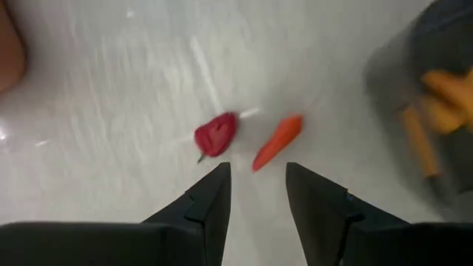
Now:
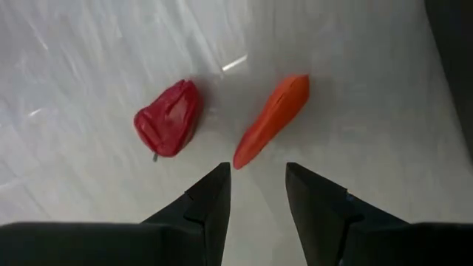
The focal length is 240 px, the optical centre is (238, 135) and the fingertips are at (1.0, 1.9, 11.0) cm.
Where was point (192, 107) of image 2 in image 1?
[231, 128]
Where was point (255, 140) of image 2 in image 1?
[268, 151]
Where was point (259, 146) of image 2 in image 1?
[270, 155]
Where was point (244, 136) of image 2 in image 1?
[261, 149]
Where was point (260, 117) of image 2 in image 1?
[271, 138]
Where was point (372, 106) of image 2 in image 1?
[340, 139]
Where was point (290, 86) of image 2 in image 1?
[292, 121]
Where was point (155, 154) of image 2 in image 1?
[202, 156]
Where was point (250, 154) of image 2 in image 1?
[265, 161]
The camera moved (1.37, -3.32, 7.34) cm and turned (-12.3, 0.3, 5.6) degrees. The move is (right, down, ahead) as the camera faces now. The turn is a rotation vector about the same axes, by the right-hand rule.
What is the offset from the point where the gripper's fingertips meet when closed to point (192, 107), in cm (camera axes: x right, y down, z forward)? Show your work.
Match in image 1: (231, 128)
Lens distortion: small
Without the rotation = (231, 128) rotated by (12.3, -0.3, -5.6) degrees = (226, 76)
Disparity in x = 226 - 192 = 34 px
Pixels from centre = 226 - 238 = -12 px
Depth = (focal length × move right - pixels from centre × move ahead) / disparity = (240 × 1.37 - (-12) × 7.34) / 34 = (328.8 - (-88.08)) / 34 = 416.88 / 34 = 12.3 cm
Right of the camera = (x - centre x) × depth / focal length = (192 - 238) × 12.3 / 240 = -2.4 cm
Down from the camera = (y - centre y) × depth / focal length = (107 - 135) × 12.3 / 240 = -1.4 cm
From the fingertips = (right, down, depth) - fingertips = (-2.4, -1.4, 12.3) - (1.0, 1.9, 11.0) = (-3.4, -3.3, 1.3) cm
Would the fingertips close on that exact spot? no
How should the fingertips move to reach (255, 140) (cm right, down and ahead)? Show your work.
Match in image 1: (268, 151)
Lens distortion: small
Without the rotation = (268, 151) rotated by (12.3, -0.3, -5.6) degrees = (266, 96)
Disparity in y = 96 - 140 = -44 px
Pixels from centre = 96 - 135 = -39 px
Depth = (focal length × move down - pixels from centre × move ahead) / disparity = (240 × (-3.32) - (-39) × 7.34) / (-44) = (-796.8 - (-286.26)) / (-44) = -510.54 / (-44) = 11.6 cm
Right of the camera = (x - centre x) × depth / focal length = (255 - 238) × 11.6 / 240 = 0.8 cm
Down from the camera = (y - centre y) × depth / focal length = (140 - 135) × 11.6 / 240 = 0.2 cm
From the fingertips = (right, down, depth) - fingertips = (0.8, 0.2, 11.6) - (1.0, 1.9, 11.0) = (-0.2, -1.7, 0.6) cm
Would the fingertips close on that exact spot? maybe
